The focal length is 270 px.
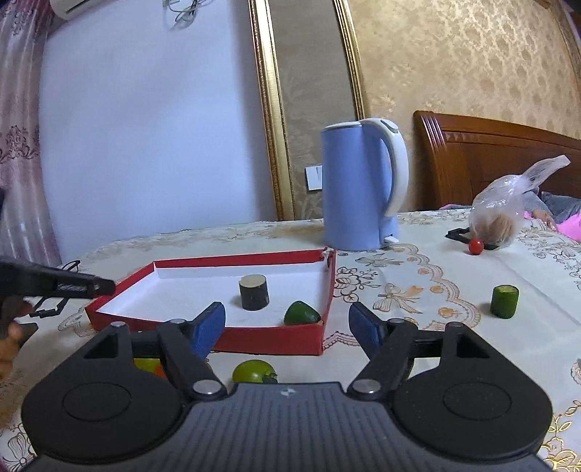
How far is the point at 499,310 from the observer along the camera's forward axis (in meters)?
0.217

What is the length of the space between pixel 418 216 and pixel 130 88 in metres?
1.259

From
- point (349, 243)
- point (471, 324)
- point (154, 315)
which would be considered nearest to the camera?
point (471, 324)

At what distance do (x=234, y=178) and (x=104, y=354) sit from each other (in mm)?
1069

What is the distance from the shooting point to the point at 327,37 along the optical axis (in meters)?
0.867

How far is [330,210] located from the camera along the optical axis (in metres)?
0.503

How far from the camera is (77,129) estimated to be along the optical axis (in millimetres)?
958

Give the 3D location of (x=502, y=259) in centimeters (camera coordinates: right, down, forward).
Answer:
(34.5, 2.7, 33.4)

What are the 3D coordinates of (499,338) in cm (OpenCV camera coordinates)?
(20.4, 9.2, 19.0)

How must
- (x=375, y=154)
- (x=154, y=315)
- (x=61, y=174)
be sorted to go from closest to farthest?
(x=154, y=315) < (x=375, y=154) < (x=61, y=174)

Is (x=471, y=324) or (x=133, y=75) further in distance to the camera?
(x=133, y=75)

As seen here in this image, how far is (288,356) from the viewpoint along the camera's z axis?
237 millimetres

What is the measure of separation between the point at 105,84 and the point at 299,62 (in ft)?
2.994

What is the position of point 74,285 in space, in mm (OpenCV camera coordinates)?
(-162, 33, 161)

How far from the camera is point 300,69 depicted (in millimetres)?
905

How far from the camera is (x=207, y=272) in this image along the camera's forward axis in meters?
0.440

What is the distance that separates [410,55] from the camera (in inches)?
36.52

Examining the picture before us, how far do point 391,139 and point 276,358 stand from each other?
1.151 ft

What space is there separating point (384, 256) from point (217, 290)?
0.899ft

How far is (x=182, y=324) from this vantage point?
9.4cm

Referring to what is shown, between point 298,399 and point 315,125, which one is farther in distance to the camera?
point 315,125

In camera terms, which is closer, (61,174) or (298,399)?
(298,399)

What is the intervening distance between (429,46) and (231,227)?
48.76 inches
